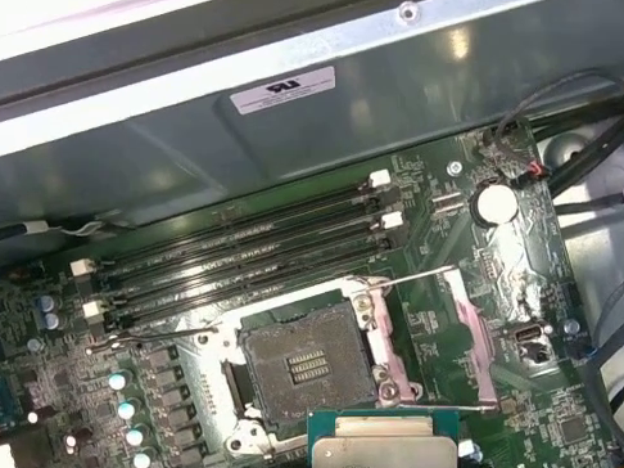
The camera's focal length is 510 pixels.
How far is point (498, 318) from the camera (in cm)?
26.2
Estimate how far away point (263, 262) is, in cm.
25.7
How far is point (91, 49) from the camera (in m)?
0.107
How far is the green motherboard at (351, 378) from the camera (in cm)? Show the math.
True size: about 28.1 cm
Endpoints: (54, 457), (583, 318)
Apparent size = sqrt((583 - 54)^2 + (457 - 318)^2) = 547 px
Distance = focal length * true size / apparent size = 510 * 28.1 / 547 = 26.2 cm
